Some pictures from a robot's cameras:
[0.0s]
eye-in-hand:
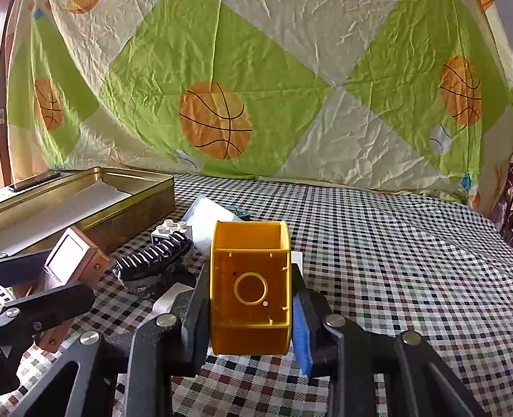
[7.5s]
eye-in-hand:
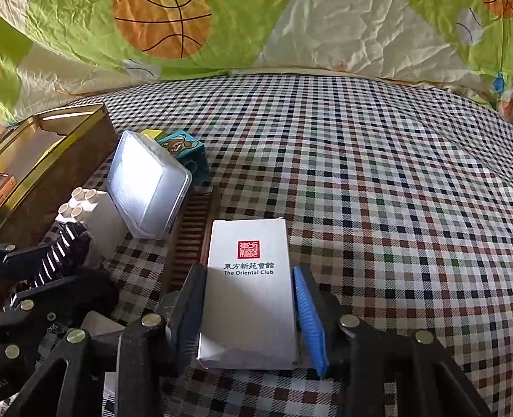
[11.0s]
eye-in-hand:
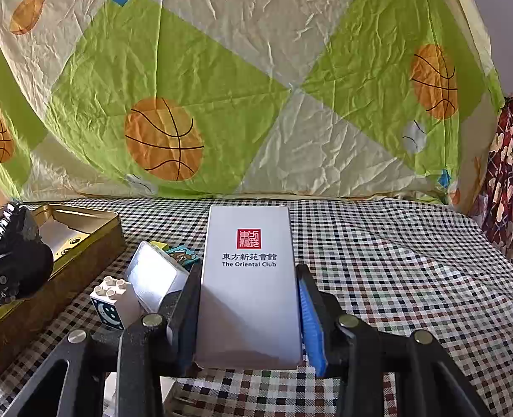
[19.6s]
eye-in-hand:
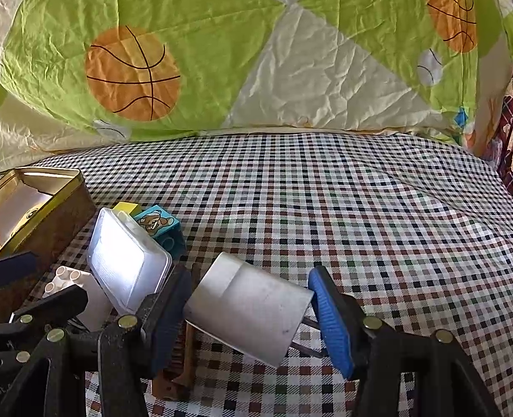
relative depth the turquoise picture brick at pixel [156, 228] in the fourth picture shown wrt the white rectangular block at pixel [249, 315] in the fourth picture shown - 9.3 centimetres.
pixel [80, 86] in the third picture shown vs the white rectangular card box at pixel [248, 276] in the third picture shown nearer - The white rectangular card box at pixel [248, 276] in the third picture shown.
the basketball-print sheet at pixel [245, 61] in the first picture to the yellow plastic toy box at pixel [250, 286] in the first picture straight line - 46.6 centimetres.
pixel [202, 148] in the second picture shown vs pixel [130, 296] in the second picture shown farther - Pixel [202, 148] in the second picture shown.
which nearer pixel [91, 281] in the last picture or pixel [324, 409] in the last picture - Pixel [324, 409] in the last picture.
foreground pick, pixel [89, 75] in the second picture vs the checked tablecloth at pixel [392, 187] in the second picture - The checked tablecloth at pixel [392, 187] in the second picture.
